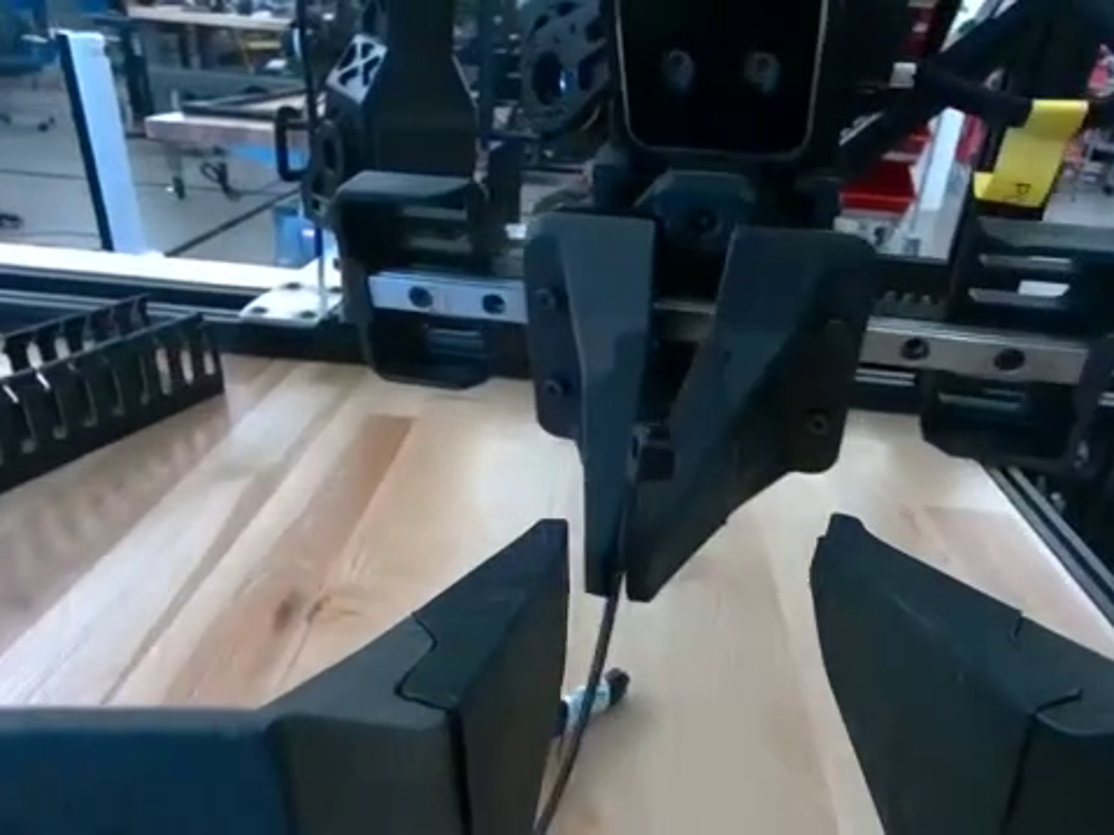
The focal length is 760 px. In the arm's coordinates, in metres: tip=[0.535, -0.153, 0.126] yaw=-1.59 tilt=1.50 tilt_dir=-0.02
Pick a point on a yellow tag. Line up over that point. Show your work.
Yellow tag: pixel (1017, 184)
Spot straight below the gripper: below the picture
Gap right in the picture ≈ 0.071 m
Gap up in the picture ≈ 0.079 m
Picture right, in the arm's axes = (cos(yaw), sin(yaw)) = (cos(-1.59), sin(-1.59)) = (-0.019, -1.000)
Picture up, in the arm's axes = (-sin(yaw), cos(yaw)) = (1.000, -0.019)
Move = gap right × picture right + gap up × picture up = 0.071 × (-0.019, -1.000) + 0.079 × (1.000, -0.019) = (0.078, -0.073) m
New position = tip + move = (0.535, -0.153) + (0.078, -0.073) = (0.613, -0.226) m
Distance to move = √(0.078² + (-0.073)²) = 0.107 m
Lined up before the move (within 0.02 m)? 0.107 ≥ 0.02, so no
